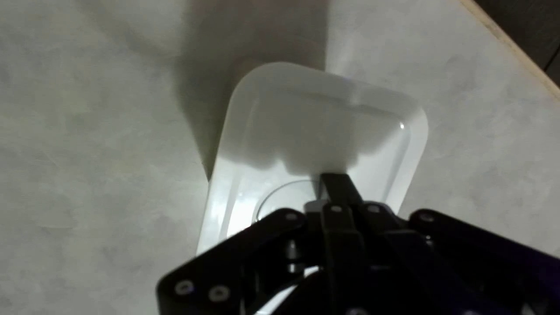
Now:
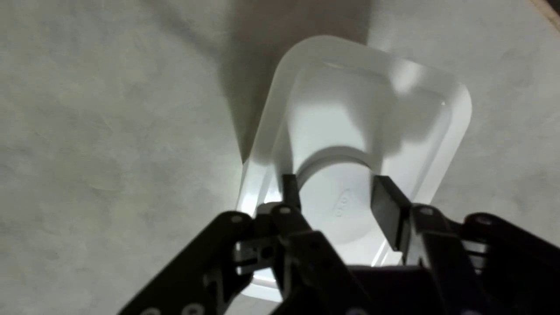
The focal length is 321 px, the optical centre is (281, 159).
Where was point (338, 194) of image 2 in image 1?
hidden
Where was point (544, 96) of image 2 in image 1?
[487, 98]
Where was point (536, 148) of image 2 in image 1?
[485, 147]
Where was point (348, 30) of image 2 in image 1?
[296, 47]
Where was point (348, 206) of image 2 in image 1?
hidden
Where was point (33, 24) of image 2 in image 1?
out of view
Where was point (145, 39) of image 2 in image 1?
[84, 68]
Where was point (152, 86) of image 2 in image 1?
[97, 117]
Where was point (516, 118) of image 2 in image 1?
[464, 120]
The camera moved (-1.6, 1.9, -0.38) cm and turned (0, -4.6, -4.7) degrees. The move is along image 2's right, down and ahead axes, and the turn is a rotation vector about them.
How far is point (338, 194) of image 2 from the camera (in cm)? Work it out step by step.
In image 1: hidden, so can't triangulate
Depth ≈ 17.3 cm
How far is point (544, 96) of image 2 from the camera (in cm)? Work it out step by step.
In image 1: (487, 98)
Lens distortion: small
With the camera's turn undone = (487, 98) rotated by (0, 4.6, 4.7) degrees = (530, 114)
Shift in y = 114 - 96 = 18 px
Pixels from centre = 114 - 159 = -45 px
Depth = (focal length · move down - pixels from centre · move ahead) / shift = (321 · 1.9 - (-45) · (-0.38)) / 18 = (609.9 - 17.1) / 18 = 592.8 / 18 = 32.9 cm
